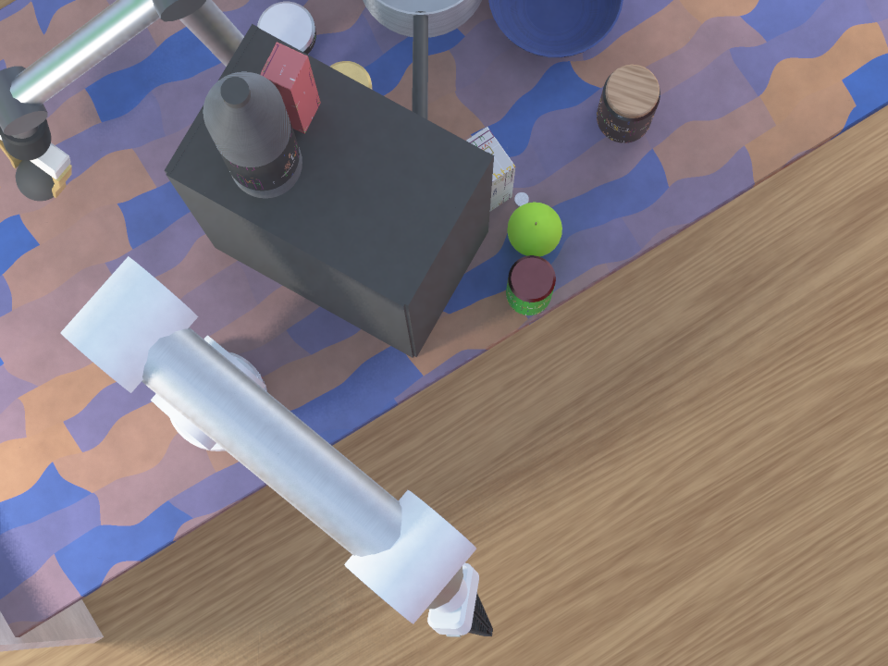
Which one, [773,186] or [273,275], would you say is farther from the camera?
[773,186]

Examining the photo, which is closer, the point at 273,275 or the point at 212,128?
the point at 212,128

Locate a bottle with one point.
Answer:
[253,134]

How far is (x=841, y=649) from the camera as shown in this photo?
3165 mm

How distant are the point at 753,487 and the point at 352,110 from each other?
130.9cm

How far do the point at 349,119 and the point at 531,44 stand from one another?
21.21 inches

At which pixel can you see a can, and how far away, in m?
(530, 285), 2.512 m

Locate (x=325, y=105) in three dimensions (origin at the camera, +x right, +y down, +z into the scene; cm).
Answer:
(-14.5, -27.6, 221.5)

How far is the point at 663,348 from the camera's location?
324.7cm

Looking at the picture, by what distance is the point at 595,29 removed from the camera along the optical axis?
8.755 feet

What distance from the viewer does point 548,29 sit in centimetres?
269.0

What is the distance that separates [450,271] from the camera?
2.429m

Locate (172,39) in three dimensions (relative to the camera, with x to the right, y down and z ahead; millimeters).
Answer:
(-402, -435, 2696)

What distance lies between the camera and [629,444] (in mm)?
3221

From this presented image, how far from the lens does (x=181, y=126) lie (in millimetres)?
2676

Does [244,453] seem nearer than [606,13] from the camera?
Yes

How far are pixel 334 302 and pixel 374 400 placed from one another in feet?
0.622

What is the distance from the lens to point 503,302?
8.638 feet

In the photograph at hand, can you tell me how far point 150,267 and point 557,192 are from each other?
0.602 meters
